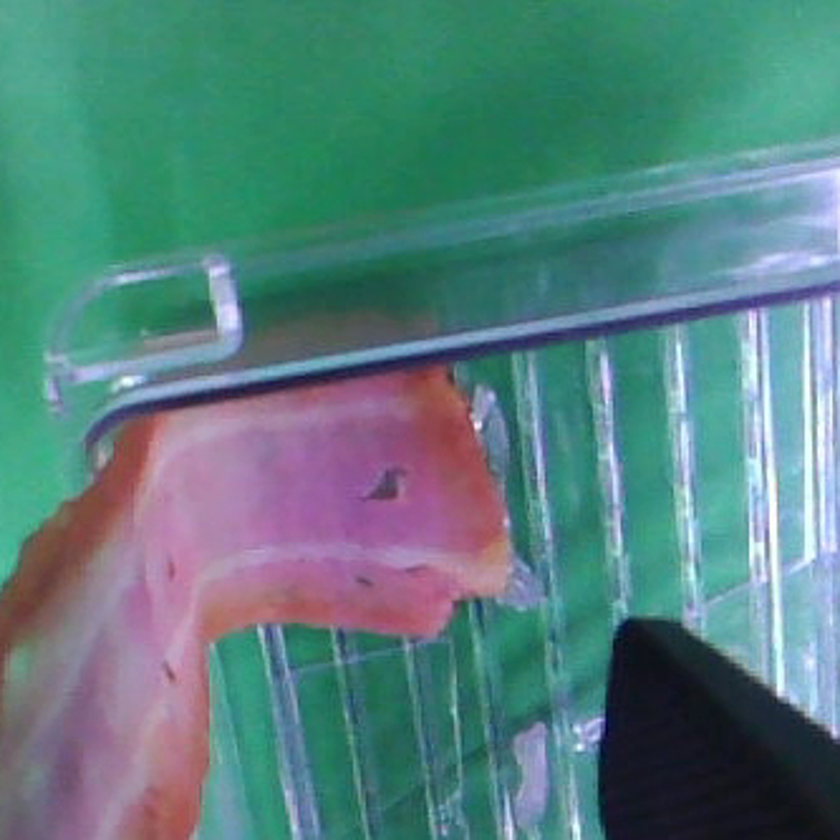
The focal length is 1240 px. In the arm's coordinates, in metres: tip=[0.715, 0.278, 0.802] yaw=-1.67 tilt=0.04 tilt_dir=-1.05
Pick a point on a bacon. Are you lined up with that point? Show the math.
Bacon: at (334, 503)
Where the gripper would land: (239, 454)
Gap right in the image: about 0.014 m
Gap up in the image: about -0.008 m
Image right, in the arm's axes = (cos(yaw), sin(yaw)) = (cos(-1.67), sin(-1.67)) = (-0.099, -0.995)
Image up, in the arm's axes = (-sin(yaw), cos(yaw)) = (0.995, -0.099)
Move = gap right * image right + gap up * image up = 0.014 * (-0.099, -0.995) + (-0.008) * (0.995, -0.099) = (-0.009, -0.013) m
New position = tip + move = (0.715, 0.278) + (-0.009, -0.013) = (0.706, 0.265) m
Length of the move = sqrt((-0.009)^2 + (-0.013)^2) = 0.016 m
Lined up (within 0.02 m)? 0.016 < 0.02, so yes
